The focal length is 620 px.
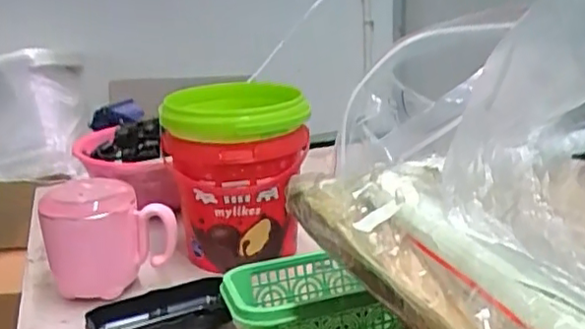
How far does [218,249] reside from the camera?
570 mm

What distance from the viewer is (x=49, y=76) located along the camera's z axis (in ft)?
5.549

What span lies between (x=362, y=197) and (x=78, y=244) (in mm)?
282

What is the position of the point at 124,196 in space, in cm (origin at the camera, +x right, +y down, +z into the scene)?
(-14.4, 2.8, 53.6)

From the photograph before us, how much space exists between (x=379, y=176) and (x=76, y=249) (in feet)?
0.960

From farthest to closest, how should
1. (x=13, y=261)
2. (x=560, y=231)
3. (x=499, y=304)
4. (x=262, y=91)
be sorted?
(x=13, y=261) > (x=262, y=91) > (x=560, y=231) > (x=499, y=304)

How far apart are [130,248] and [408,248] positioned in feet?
1.006

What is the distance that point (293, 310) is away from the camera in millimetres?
392

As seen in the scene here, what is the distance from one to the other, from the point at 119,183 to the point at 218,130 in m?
0.108

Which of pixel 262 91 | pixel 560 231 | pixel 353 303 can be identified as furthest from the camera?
pixel 262 91

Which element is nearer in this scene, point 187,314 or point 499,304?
point 499,304

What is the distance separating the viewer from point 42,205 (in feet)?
1.657

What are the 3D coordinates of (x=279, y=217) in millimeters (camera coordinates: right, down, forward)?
(-12, 48, 564)

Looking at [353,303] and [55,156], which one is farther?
[55,156]

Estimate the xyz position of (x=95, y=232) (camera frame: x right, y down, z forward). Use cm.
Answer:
(-16.2, 5.6, 51.1)

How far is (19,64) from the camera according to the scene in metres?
1.711

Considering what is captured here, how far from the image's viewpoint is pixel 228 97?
0.612m

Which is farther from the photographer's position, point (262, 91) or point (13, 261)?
point (13, 261)

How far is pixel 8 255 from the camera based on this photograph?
1.446 meters

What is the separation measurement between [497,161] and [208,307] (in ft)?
0.936

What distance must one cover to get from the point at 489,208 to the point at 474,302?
0.185 feet

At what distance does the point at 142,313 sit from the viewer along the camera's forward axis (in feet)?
1.603

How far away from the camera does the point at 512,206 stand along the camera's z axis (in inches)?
11.22
